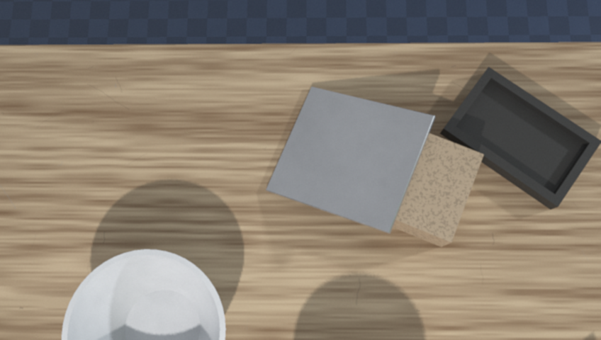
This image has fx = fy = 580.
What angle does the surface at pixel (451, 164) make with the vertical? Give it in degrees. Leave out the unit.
90
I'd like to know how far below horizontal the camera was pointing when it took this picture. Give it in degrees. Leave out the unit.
77
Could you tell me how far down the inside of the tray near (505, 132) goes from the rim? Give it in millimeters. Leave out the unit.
9
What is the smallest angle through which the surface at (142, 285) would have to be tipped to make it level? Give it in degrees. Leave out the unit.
59
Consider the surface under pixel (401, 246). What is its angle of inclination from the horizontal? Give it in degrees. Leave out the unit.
0
